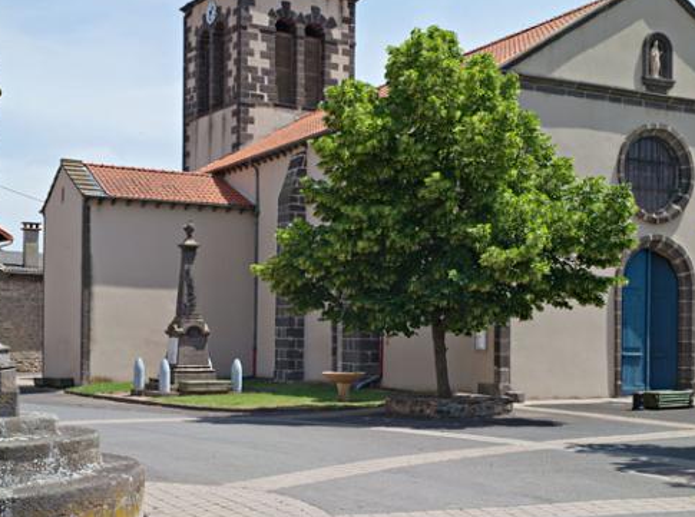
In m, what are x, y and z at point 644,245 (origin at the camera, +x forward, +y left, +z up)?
(25.57, -7.14, 0.32)

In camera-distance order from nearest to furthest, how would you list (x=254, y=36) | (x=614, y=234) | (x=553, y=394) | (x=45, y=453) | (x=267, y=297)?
(x=45, y=453) → (x=614, y=234) → (x=553, y=394) → (x=267, y=297) → (x=254, y=36)

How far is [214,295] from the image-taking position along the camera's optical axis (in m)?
30.3

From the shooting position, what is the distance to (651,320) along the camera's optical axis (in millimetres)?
25642

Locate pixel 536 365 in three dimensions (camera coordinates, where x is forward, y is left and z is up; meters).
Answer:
(23.19, -4.14, -2.36)

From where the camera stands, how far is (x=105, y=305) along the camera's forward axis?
28.5 meters

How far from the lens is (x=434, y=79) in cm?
1895

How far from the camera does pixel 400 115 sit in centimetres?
1924

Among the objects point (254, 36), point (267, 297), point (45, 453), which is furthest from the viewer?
point (254, 36)

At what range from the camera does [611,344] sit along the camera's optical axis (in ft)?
80.6

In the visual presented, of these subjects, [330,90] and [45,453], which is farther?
[330,90]

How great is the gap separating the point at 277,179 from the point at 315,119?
2.78 metres

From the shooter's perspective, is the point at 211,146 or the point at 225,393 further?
the point at 211,146

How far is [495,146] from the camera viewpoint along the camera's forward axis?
738 inches

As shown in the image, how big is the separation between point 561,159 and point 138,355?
13.9 metres

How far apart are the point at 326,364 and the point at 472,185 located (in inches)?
398

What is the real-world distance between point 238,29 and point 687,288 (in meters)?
18.2

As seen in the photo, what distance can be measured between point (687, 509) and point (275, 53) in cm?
2954

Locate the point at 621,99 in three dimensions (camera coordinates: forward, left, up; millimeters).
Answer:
(25150, -6521, 3809)

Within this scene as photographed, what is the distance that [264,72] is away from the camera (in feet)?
121

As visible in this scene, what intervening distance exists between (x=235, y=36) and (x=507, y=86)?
727 inches

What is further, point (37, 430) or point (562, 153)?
point (562, 153)

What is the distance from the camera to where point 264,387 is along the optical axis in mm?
26481
